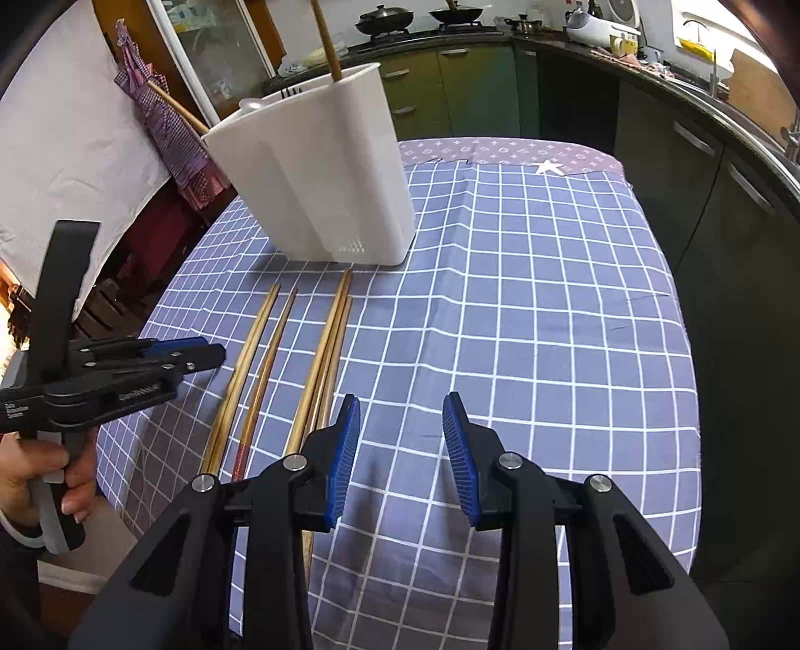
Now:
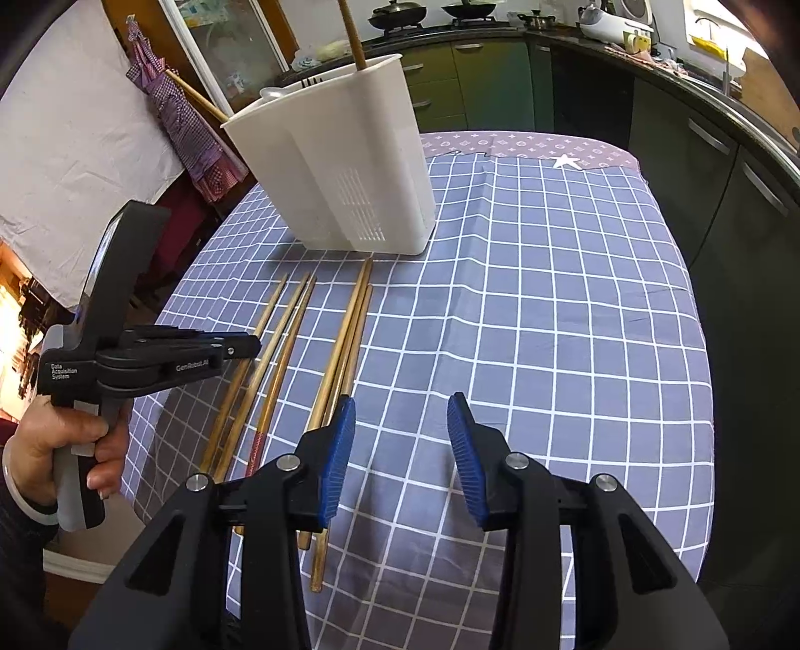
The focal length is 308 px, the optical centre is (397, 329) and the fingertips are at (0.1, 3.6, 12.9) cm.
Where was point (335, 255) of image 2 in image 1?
[316, 266]
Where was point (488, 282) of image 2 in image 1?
[467, 293]
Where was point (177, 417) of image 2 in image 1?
[163, 429]
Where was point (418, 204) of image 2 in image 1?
[396, 215]
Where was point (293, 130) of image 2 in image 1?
[271, 142]
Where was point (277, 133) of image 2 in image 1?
[256, 145]
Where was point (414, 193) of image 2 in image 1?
[392, 204]
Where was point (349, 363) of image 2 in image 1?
[329, 375]
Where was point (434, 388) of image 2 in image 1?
[413, 400]
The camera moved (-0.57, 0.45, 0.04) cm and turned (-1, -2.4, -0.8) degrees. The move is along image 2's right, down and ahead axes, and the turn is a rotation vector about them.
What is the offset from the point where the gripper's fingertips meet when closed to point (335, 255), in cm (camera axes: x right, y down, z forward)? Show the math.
Match in image 1: (316, 266)
Lens distortion: small
Corrected for the turn = (316, 266) rotated by (1, 2.4, 0.8) degrees = (330, 260)
Parallax in x = 330 - 335 = -5 px, too small to triangulate
Depth by eye: about 28.7 cm
Right of the camera: about -6.0 cm
Down from the camera: about -7.1 cm
From the fingertips = (right, down, depth) - fingertips = (-6.0, -7.1, 28.7) - (0.1, 3.6, 12.9) = (-6.1, -10.7, 15.8) cm
If I closed now, would that point be between the fingertips? no
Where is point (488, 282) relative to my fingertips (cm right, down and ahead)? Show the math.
Match in image 1: (467, 293)
Lens distortion: small
Corrected for the turn = (467, 293) rotated by (1, 2.4, 0.8) degrees = (481, 288)
Parallax in x = 481 - 488 = -7 px, too small to triangulate
Depth by eye: about 22.4 cm
Right of the camera: about 6.8 cm
Down from the camera: about -3.5 cm
From the fingertips = (right, down, depth) - fingertips = (6.8, -3.5, 22.4) - (0.1, 3.6, 12.9) = (6.7, -7.1, 9.5) cm
If I closed now, would that point be between the fingertips? no
